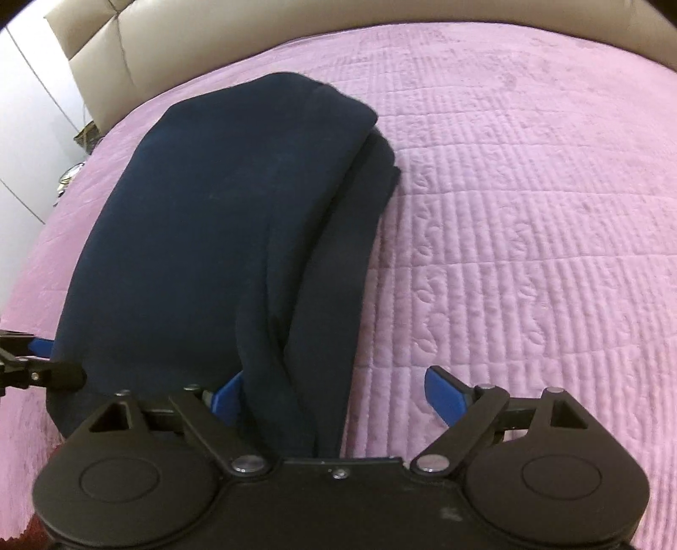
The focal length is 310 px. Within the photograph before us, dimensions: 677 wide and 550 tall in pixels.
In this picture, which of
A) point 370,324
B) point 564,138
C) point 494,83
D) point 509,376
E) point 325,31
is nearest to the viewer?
point 509,376

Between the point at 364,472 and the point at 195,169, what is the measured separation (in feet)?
0.70

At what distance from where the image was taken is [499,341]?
0.16 meters

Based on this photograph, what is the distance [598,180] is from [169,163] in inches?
14.01

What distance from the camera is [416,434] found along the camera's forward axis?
14.8cm

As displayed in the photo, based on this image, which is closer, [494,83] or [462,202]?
[462,202]

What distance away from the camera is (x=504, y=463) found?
0.168 ft

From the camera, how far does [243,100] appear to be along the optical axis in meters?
0.20

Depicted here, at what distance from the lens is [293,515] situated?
4.3cm

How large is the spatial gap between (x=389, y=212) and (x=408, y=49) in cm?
37.8

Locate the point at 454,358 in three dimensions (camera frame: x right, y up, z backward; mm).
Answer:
(61, -36, -164)

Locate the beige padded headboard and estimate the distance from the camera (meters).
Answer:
(169,51), 0.507 meters

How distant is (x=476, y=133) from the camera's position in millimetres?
249

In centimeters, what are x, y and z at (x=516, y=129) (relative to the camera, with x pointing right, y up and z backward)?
(16.8, 15.9, -24.1)

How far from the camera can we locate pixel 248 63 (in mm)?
531

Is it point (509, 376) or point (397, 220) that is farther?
point (397, 220)

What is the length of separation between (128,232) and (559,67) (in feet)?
1.91

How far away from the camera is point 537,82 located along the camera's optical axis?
28.1cm
